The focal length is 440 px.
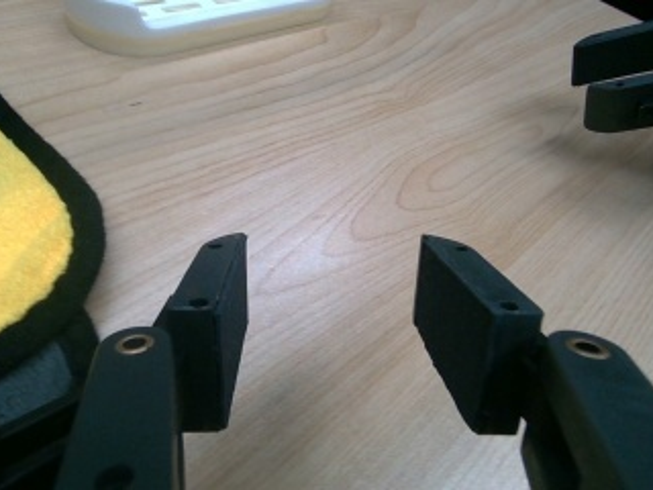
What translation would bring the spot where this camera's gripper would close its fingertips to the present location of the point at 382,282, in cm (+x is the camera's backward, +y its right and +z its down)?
(-4.9, 2.0, 0.6)

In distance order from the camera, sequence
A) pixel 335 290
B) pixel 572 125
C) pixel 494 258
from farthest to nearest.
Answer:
pixel 572 125, pixel 494 258, pixel 335 290

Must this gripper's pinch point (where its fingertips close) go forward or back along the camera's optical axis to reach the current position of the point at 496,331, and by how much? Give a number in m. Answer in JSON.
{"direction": "back", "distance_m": 0.041}

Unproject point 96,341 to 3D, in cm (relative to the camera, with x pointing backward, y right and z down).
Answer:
(-12.0, -6.5, 2.7)

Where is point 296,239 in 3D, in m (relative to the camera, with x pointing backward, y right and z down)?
(-0.165, -0.011, -0.002)

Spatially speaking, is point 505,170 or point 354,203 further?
point 505,170

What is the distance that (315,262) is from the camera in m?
0.161

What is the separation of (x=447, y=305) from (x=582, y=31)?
384 mm

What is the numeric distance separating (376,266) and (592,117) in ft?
0.441

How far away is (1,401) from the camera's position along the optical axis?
10.2 cm

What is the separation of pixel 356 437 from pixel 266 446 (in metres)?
0.026

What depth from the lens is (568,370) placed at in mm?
64

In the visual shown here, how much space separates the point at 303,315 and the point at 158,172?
0.265ft

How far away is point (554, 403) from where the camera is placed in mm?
65

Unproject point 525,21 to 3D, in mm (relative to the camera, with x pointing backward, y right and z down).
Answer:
(-358, 154, -175)

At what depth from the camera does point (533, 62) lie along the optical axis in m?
0.312

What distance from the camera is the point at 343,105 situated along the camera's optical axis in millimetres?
227

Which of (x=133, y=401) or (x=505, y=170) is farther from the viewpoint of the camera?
(x=505, y=170)

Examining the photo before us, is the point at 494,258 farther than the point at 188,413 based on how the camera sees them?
Yes

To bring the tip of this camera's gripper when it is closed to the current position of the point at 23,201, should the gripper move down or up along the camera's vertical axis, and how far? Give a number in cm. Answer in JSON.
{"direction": "up", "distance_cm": 2.2}

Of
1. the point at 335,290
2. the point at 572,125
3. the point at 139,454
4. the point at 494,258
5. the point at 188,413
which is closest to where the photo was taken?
the point at 139,454

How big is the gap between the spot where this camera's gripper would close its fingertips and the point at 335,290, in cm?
4.2

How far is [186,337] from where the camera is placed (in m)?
0.070

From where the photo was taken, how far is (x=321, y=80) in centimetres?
23.6

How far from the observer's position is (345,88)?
0.237m

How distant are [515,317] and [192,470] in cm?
8.7

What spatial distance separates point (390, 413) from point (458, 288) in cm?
6.4
